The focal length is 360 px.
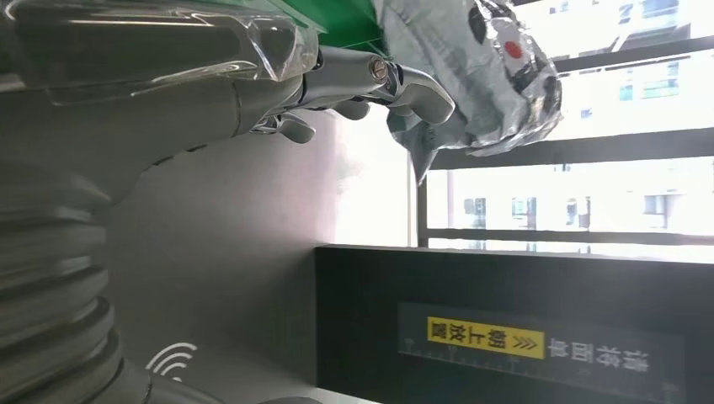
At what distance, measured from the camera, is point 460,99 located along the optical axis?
0.335 meters

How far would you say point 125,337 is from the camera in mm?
204
